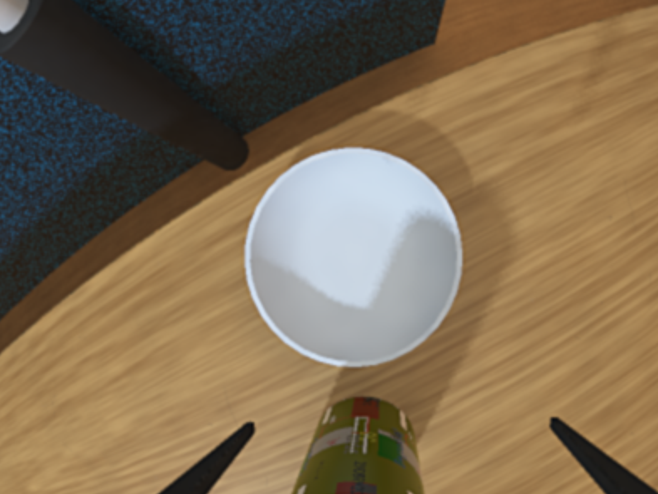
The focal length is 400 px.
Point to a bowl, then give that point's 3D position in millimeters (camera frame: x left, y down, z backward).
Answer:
(354, 257), at (-15, 6, -245)

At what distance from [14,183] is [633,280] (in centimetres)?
87.1

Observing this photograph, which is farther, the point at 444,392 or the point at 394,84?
the point at 394,84

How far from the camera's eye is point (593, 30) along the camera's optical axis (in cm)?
22.6

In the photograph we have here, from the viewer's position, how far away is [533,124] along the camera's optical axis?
0.766ft

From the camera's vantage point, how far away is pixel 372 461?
0.16m

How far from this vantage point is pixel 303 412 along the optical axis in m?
0.25

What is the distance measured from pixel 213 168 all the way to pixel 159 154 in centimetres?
16.9

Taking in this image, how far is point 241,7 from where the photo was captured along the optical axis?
1.678 feet

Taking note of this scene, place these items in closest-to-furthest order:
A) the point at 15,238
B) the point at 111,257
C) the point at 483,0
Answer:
the point at 15,238 → the point at 483,0 → the point at 111,257

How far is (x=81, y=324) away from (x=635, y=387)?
425 millimetres

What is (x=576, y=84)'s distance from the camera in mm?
229

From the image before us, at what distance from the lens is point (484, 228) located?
238mm

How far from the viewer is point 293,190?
0.24 m

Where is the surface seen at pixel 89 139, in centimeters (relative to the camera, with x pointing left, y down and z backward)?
(43.0, -18.5, -61.7)

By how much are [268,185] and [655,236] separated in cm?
27.3

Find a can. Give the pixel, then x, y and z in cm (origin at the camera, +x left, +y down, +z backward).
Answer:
(359,489), at (-0.8, 9.3, -13.6)

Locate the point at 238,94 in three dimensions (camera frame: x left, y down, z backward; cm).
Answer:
(18.8, -29.8, -75.5)

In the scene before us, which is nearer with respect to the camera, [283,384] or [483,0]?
[283,384]
